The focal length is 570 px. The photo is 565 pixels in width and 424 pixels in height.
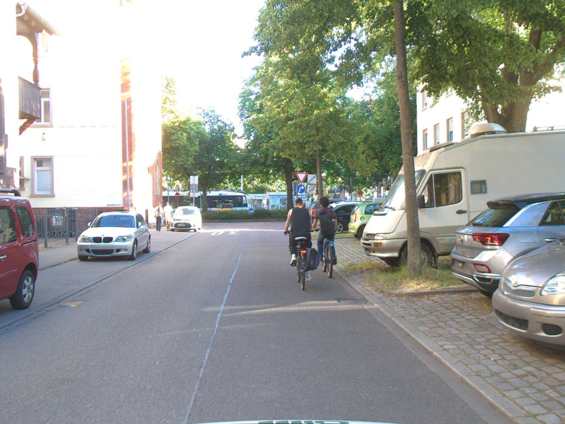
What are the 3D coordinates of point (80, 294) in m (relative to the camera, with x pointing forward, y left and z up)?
(11.05, 3.93, -1.53)

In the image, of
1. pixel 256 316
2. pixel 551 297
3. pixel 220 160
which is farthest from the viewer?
pixel 220 160

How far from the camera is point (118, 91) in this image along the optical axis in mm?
34218

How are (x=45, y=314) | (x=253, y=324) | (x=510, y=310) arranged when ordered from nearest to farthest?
(x=510, y=310), (x=253, y=324), (x=45, y=314)

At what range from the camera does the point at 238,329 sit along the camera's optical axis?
24.3 ft

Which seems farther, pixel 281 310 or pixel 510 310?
pixel 281 310

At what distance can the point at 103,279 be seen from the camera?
13.2m

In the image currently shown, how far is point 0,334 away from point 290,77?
290 inches

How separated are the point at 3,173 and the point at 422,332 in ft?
46.3

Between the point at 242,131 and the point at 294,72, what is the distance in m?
45.8

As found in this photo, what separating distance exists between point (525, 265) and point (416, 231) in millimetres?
4590

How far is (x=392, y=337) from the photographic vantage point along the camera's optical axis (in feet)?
23.3

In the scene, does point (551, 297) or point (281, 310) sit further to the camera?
point (281, 310)

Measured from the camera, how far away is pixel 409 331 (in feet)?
24.1

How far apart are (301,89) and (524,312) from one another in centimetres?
1897

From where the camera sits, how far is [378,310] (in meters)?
8.92

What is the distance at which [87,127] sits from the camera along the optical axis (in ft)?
112

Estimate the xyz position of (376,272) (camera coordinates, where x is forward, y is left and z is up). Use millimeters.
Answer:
(11977, -1961, -1218)

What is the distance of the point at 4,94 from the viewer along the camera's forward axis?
55.6ft

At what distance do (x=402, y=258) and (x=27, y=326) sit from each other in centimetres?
793

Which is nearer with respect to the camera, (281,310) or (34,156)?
(281,310)

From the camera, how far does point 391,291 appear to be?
10033mm

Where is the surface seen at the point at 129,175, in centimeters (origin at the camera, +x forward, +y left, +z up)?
(3190, 861, 196)
